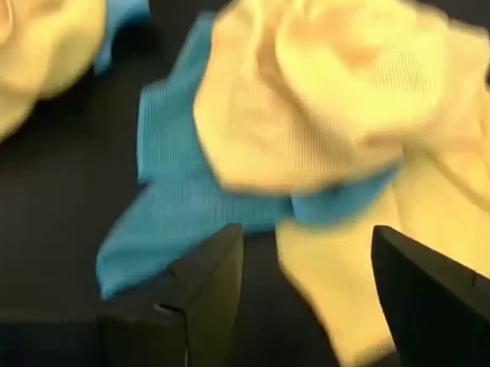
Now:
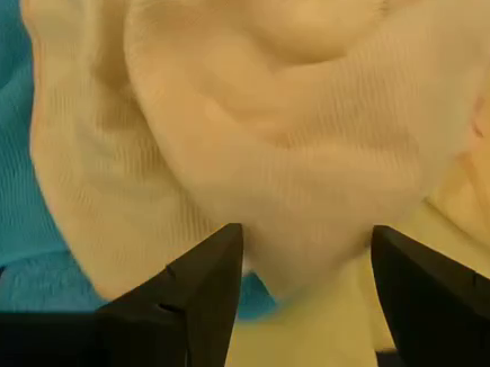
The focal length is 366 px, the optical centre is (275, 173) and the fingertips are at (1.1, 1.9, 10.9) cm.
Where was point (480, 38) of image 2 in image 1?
[472, 60]
